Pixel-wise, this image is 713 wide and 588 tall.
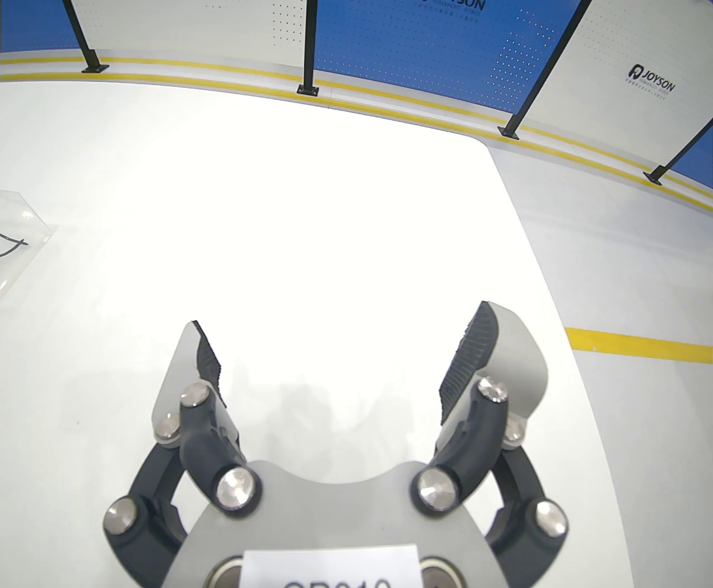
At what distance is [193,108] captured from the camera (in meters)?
0.36

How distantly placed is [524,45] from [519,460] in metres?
2.08

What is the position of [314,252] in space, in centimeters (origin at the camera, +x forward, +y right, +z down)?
(25.7, -3.2, -3.5)

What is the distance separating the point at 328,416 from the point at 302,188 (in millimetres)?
237

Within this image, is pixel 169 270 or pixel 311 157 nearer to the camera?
pixel 169 270

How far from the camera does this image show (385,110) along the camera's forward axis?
5.435 ft

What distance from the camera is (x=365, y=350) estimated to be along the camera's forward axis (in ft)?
0.69

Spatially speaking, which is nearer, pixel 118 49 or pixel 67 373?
pixel 67 373

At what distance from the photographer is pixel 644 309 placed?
1.25 m

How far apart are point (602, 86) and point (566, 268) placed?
1397 mm

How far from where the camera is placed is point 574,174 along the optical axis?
188.2 cm

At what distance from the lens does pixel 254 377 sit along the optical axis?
0.617 feet

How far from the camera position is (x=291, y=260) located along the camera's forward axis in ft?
0.81

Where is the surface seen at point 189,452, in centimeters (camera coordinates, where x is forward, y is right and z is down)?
(6.7, -4.0, 4.0)

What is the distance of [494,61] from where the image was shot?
1419 millimetres

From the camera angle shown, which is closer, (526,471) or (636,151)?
(526,471)

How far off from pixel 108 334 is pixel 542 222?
6.072ft

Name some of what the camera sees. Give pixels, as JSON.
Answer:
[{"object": "zip tie", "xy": [22, 242]}]
